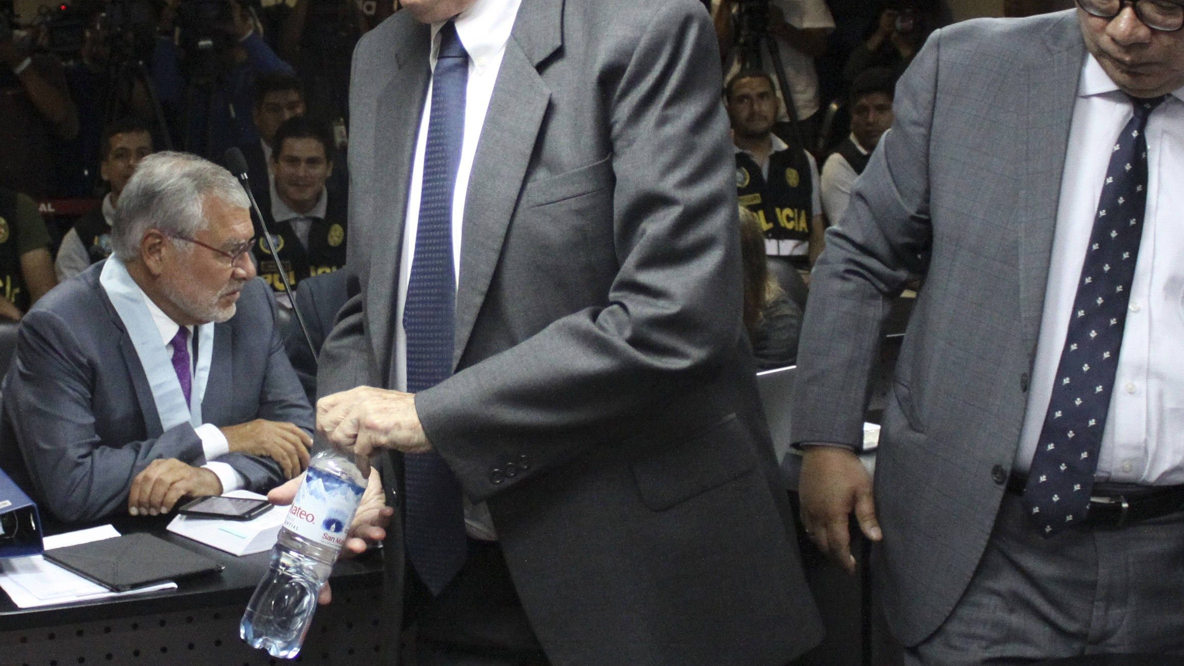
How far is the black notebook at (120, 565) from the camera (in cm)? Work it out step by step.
Opposite edges: (43, 553), (219, 568)
Physical size ≈ 23.2 cm
Size in pixels = √((219 - 43)² + (568 - 553)²) = 177 px
Focal length ≈ 1660 px
Distance from the camera = focal length × physical size / size in pixels = 1660 × 23.2 / 177 = 217.6 cm
